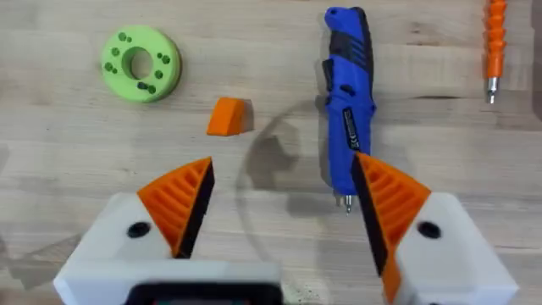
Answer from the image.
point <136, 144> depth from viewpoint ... 0.386 m
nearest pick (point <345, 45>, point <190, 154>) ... point <345, 45>
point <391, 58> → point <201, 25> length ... 0.228 m
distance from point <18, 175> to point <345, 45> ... 0.437 m
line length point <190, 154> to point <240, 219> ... 0.100 m
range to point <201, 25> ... 0.370 m
